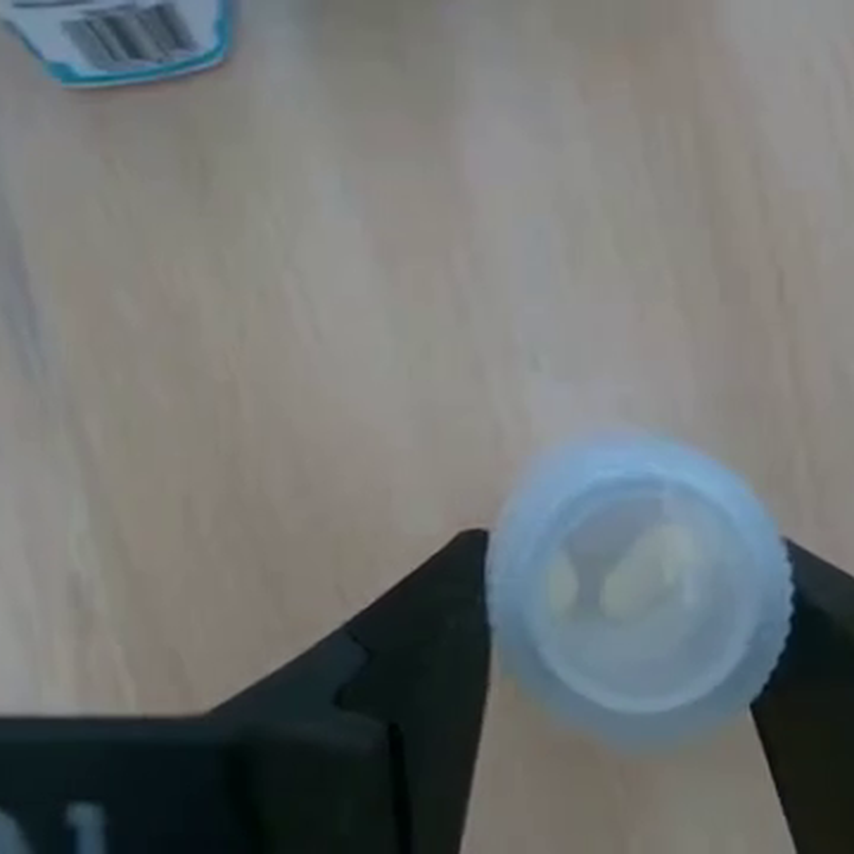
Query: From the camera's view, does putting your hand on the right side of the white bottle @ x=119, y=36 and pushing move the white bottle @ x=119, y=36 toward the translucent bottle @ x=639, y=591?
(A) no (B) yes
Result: A
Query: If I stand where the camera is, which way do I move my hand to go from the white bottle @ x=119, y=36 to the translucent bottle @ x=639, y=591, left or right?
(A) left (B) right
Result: B
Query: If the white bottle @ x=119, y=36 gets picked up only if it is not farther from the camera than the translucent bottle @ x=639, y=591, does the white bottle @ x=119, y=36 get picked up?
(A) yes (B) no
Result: B
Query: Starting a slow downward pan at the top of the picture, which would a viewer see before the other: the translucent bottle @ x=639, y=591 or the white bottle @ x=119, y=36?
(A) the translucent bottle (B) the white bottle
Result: B
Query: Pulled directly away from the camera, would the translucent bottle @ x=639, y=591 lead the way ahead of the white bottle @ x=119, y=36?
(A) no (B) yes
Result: A
